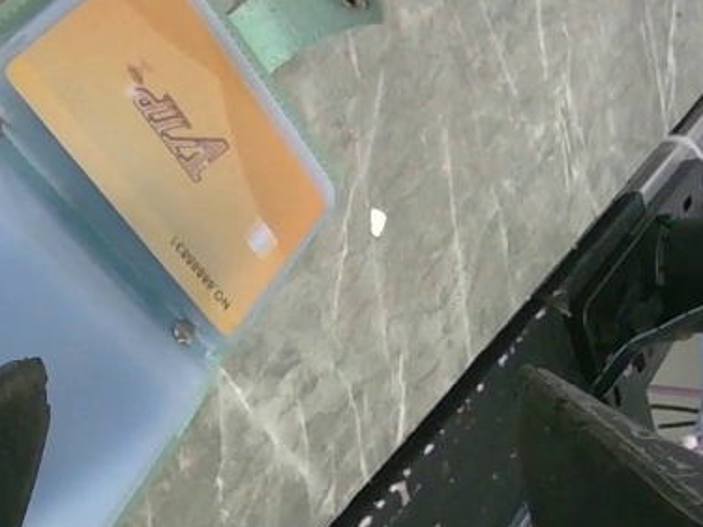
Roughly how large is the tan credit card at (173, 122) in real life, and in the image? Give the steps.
True size ~ 8.5 cm
Edges: (76, 6), (286, 258)
Apparent size = sqrt((286 - 76)**2 + (258 - 6)**2) = 328 px
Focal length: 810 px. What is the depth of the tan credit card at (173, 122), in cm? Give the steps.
Depth = focal length * true size / apparent size = 810 * 8.5 / 328 = 21.0 cm
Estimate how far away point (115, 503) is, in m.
0.191
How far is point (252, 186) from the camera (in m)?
0.221
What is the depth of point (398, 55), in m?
0.300
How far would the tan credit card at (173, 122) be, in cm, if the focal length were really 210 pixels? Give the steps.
Depth = focal length * true size / apparent size = 210 * 8.5 / 328 = 5.4 cm
